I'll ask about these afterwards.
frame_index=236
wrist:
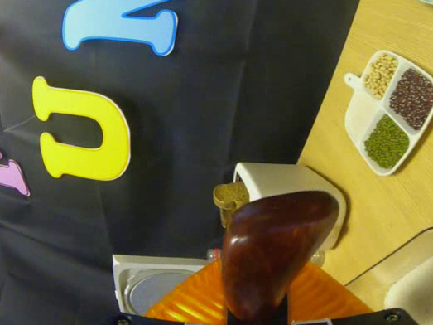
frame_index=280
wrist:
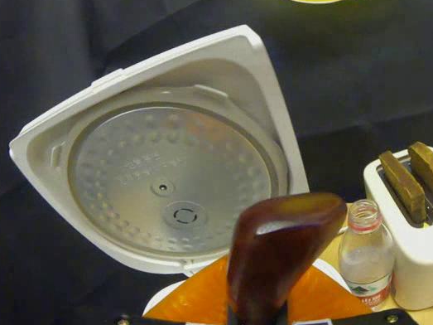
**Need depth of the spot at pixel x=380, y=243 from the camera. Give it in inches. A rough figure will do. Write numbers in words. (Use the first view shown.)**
Twelve inches.

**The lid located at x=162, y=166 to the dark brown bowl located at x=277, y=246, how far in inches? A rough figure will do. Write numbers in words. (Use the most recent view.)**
Five inches.

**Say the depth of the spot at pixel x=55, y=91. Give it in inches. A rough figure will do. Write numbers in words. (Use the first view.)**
Twenty-three inches.

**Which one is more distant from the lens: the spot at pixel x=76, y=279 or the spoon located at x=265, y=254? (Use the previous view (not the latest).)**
The spot at pixel x=76, y=279.

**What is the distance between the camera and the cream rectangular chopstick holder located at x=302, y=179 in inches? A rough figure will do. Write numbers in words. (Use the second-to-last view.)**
Seventeen inches.

